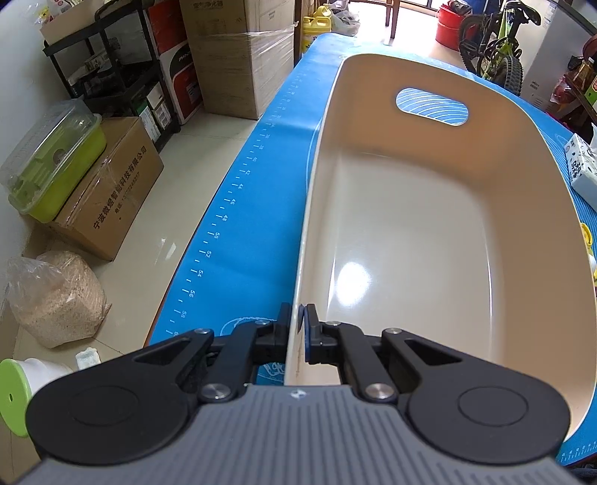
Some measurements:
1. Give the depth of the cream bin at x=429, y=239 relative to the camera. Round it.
approx. 10 inches
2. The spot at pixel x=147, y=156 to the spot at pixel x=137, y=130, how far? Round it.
approx. 4 inches
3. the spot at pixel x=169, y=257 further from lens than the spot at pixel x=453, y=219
yes
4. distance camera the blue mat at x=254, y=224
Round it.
approx. 10 inches
